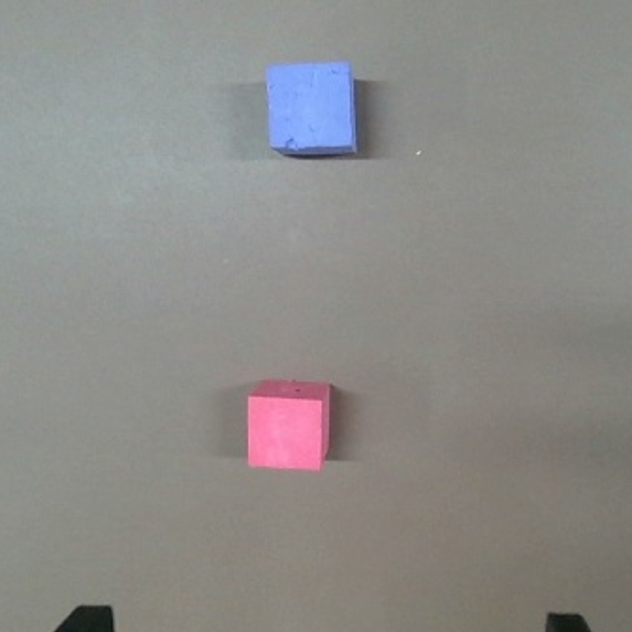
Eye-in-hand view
[request] Give the depth of the pinkish-red cube at (286, 426) relative to the camera. [millimeters] Tell me briefly.
[reply] Somewhere near 584 mm.
[request] The pinkish-red cube at (286, 426) width, in millimeters? Tell me briefly.
[reply] Best guess: 66 mm.
[request] More than 40 mm wide: is that true of the purple-blue cube at (309, 110)?
[reply] Yes
